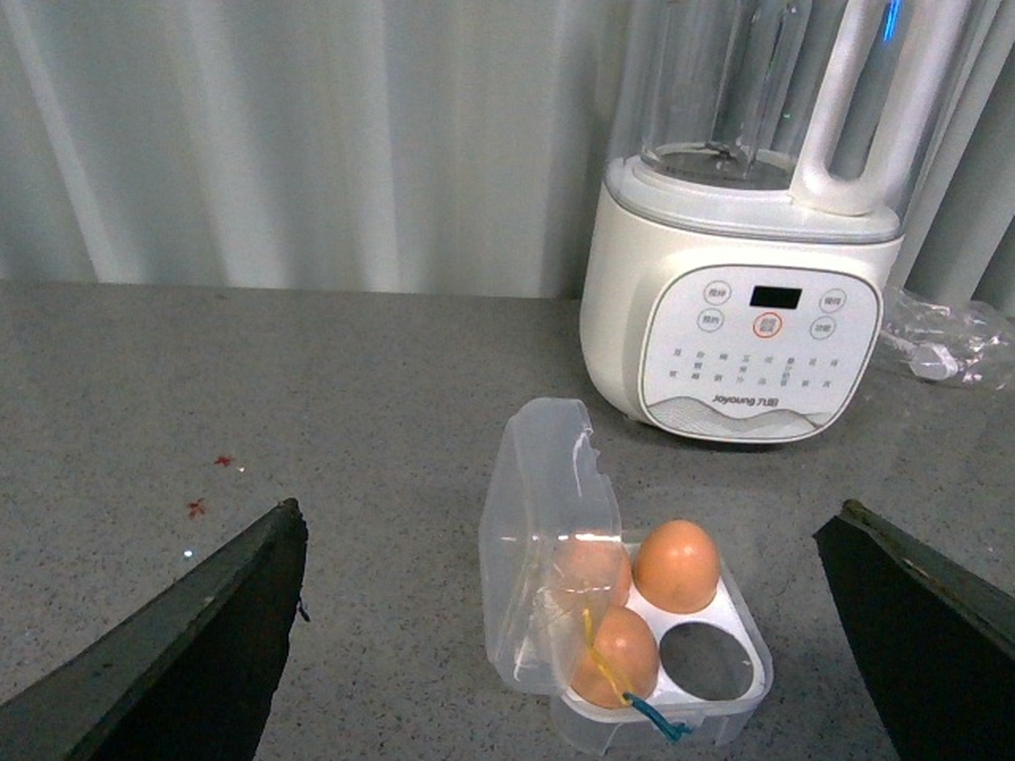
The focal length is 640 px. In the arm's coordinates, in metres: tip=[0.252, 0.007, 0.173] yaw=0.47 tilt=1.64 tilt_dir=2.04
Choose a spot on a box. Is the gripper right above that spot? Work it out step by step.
Box: pixel (728, 609)
Spot straight below the gripper: below the picture
Offset right in the picture ≈ 0.107 m
Offset up in the picture ≈ 0.151 m
Picture right, in the arm's axes = (cos(yaw), sin(yaw)) = (cos(0.47), sin(0.47)) = (0.892, 0.453)
Picture up, in the arm's axes = (-sin(yaw), cos(yaw)) = (-0.453, 0.892)
Move = offset right × picture right + offset up × picture up = 0.107 × (0.892, 0.453) + 0.151 × (-0.453, 0.892) = (0.027, 0.183) m
New position = tip + move = (0.252, 0.007) + (0.027, 0.183) = (0.279, 0.190) m
Distance to move = √(0.027² + 0.183²) = 0.185 m
Lined up (within 0.02 m)? 0.185 ≥ 0.02, so no
